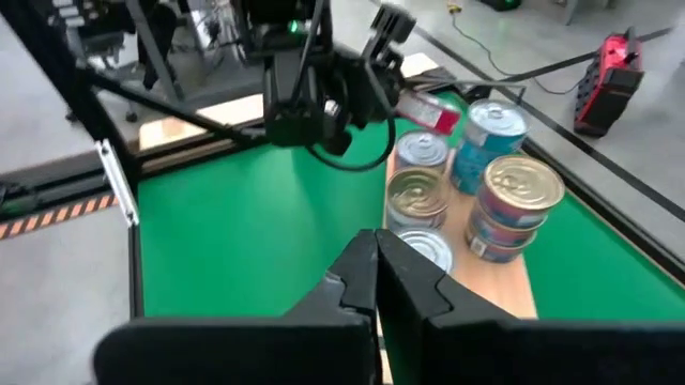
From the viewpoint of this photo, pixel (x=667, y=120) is 234.8 cm away.
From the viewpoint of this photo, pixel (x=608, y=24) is 342.6 cm away.
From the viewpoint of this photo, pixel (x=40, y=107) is 219.8 cm away.
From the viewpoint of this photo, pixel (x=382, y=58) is 40.3 cm away.
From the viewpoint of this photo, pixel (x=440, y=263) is 42.2 cm away.
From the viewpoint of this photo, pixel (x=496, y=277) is 47.9 cm away.
